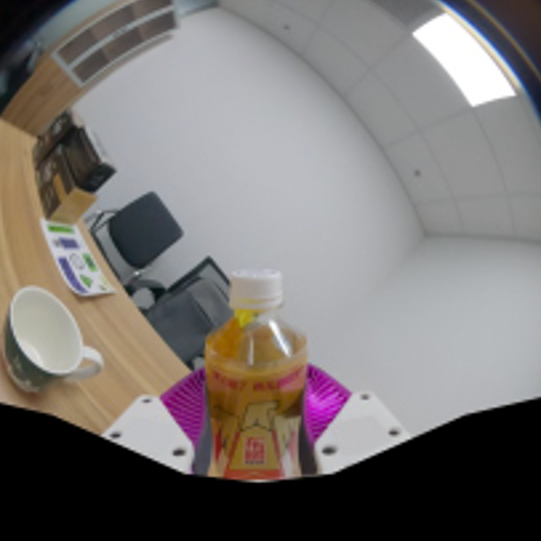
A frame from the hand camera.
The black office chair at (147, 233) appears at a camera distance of 1.3m.
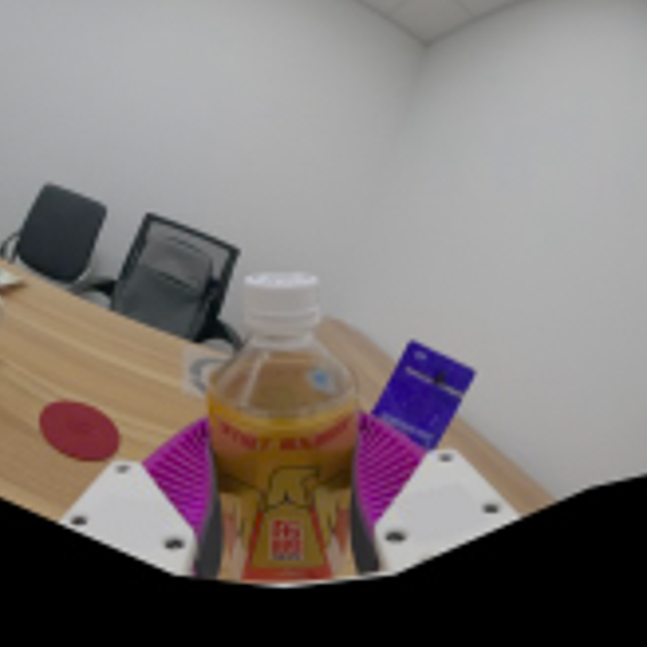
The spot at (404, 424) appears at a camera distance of 0.5m.
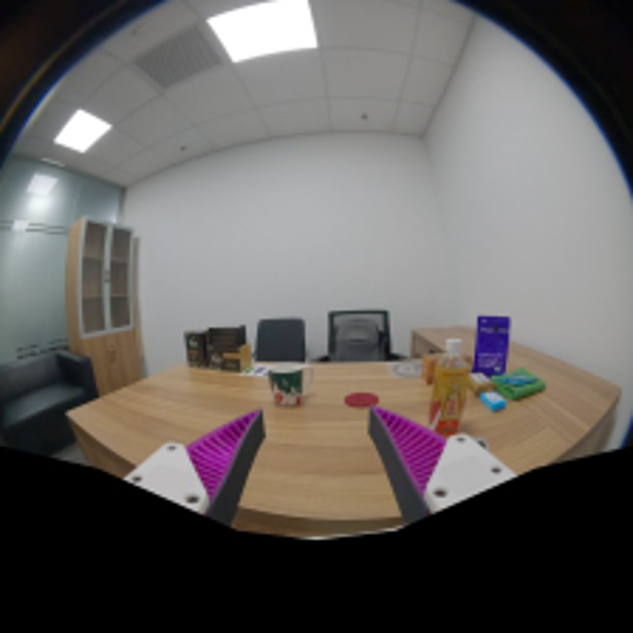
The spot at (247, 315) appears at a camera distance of 2.1m.
